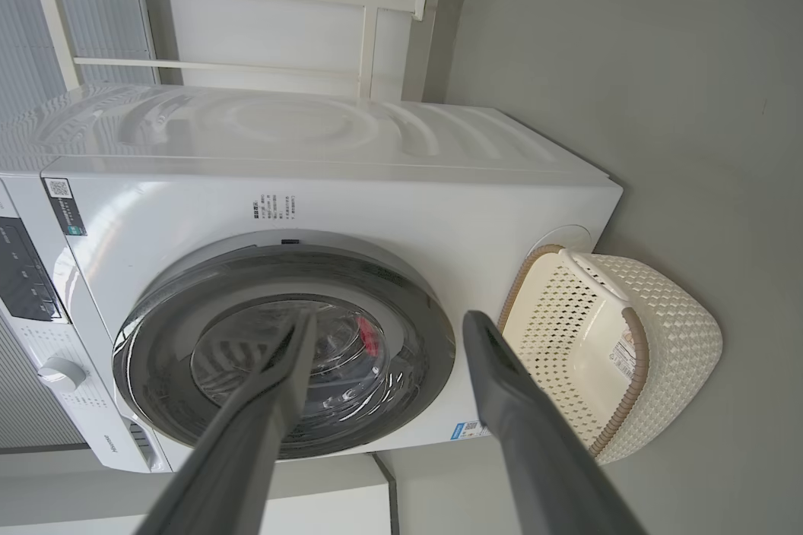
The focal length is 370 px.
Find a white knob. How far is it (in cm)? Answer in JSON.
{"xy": [59, 375], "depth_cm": 51.9}
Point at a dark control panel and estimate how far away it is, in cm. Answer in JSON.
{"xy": [4, 264], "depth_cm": 42.2}
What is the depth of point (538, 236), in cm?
52.6
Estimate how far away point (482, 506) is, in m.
1.002
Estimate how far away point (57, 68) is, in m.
0.987
